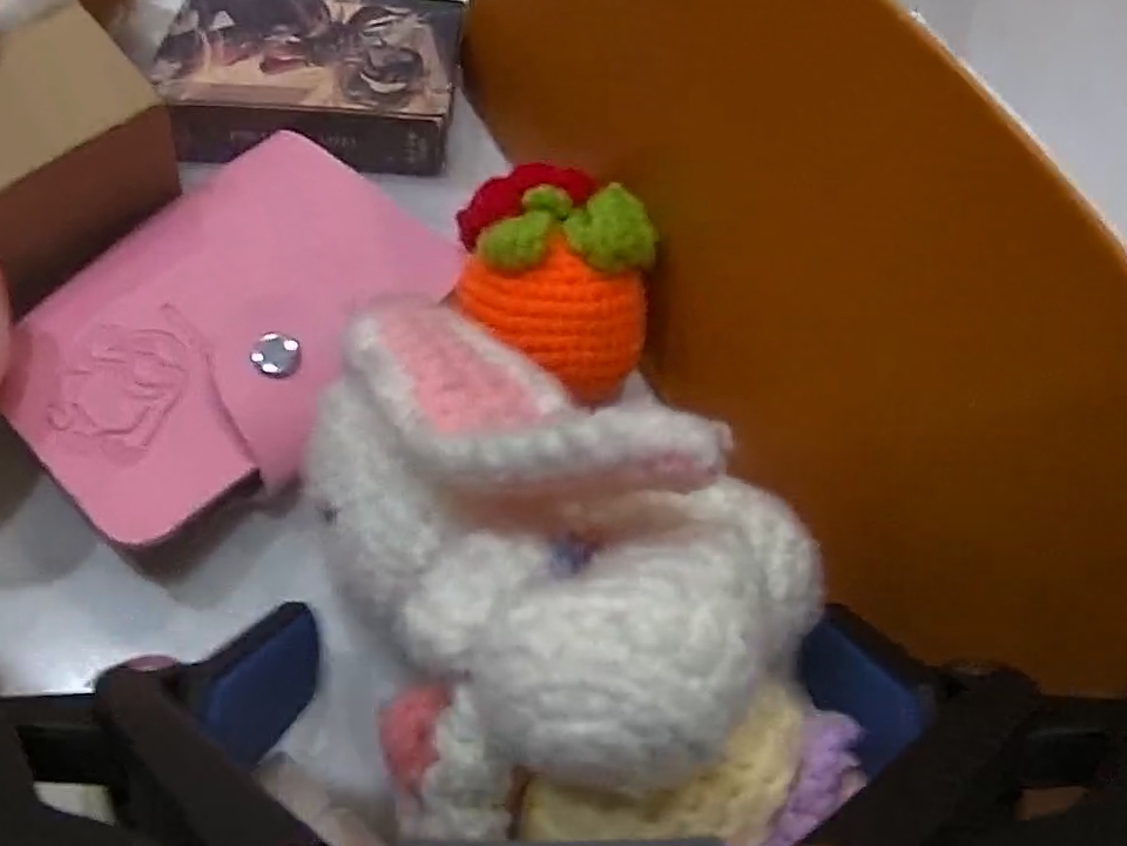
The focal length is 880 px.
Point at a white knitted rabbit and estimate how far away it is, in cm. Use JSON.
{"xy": [580, 558], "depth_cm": 10.8}
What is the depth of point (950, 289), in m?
0.111
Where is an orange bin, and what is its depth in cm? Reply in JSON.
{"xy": [815, 206], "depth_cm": 13.1}
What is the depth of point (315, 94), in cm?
21.3
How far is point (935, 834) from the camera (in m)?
0.061
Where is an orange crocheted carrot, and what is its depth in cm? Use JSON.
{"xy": [557, 311], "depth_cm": 17.3}
